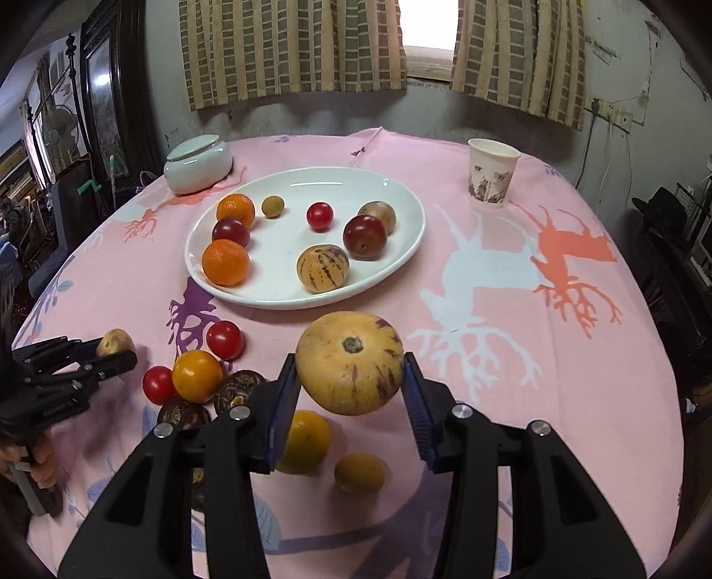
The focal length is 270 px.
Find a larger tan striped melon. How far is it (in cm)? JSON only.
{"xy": [350, 369], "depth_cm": 9.6}
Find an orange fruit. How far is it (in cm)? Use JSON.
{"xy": [307, 441], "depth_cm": 12.6}
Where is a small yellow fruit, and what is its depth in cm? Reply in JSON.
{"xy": [359, 473], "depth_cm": 12.2}
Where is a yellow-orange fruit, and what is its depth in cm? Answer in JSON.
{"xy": [197, 375], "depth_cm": 15.2}
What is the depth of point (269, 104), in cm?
89.4
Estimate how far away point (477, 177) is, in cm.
30.6
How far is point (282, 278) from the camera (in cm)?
24.7
